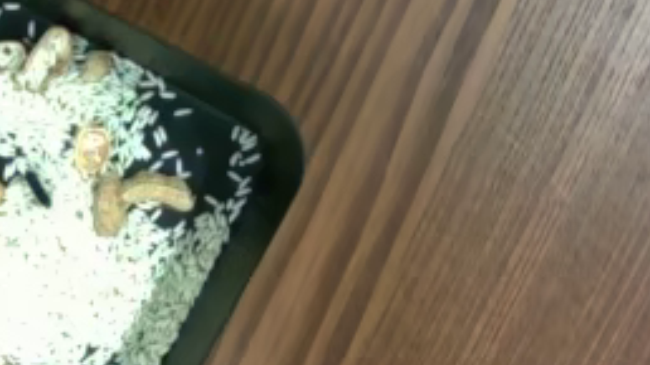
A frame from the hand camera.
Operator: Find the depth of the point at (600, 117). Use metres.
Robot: I'd estimate 0.348m.
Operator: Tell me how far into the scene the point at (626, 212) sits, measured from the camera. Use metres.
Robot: Estimated at 0.352m.
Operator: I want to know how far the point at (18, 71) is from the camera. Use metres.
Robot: Roughly 0.300m.
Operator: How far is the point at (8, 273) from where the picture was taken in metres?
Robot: 0.304m or so.
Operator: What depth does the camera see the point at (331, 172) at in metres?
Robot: Around 0.329m.
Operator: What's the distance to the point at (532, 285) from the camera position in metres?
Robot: Estimated at 0.347m.
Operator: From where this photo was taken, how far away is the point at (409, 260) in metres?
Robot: I'd estimate 0.337m.
